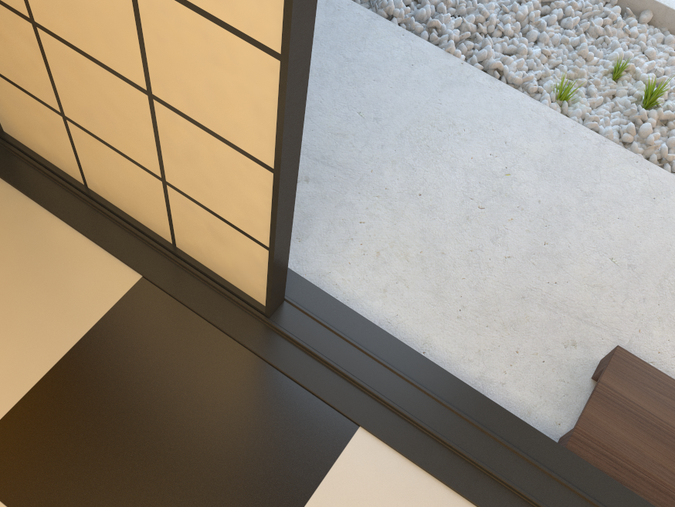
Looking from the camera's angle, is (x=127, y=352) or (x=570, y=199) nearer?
(x=127, y=352)

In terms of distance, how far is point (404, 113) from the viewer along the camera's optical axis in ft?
7.56

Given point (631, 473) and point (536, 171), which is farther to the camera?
point (536, 171)

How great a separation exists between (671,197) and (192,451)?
171 cm

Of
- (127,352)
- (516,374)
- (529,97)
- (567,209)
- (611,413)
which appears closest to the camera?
(127,352)

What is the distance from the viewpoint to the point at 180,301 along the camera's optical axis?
1.68m

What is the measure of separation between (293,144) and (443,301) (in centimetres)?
90

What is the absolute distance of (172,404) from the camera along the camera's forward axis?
1.54 m

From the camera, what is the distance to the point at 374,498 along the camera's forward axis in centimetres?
148

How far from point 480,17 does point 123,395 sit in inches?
74.1

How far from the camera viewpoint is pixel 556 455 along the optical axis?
1.58 metres

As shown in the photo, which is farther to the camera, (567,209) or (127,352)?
(567,209)

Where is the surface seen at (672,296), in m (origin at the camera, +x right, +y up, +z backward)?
(0.99, -0.13, -2.04)

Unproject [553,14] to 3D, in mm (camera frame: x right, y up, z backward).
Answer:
(810, 894, -2664)

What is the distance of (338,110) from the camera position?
2279mm

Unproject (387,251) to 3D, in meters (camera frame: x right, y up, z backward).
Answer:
(0.15, 0.00, -2.00)

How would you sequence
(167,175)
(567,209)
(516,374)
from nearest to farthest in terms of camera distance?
(167,175), (516,374), (567,209)

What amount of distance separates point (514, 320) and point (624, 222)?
54cm

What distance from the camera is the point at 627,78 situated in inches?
100

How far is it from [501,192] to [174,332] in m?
1.12

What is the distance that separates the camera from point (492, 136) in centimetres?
230

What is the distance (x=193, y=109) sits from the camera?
125 cm

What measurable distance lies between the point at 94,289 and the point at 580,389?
4.26 ft
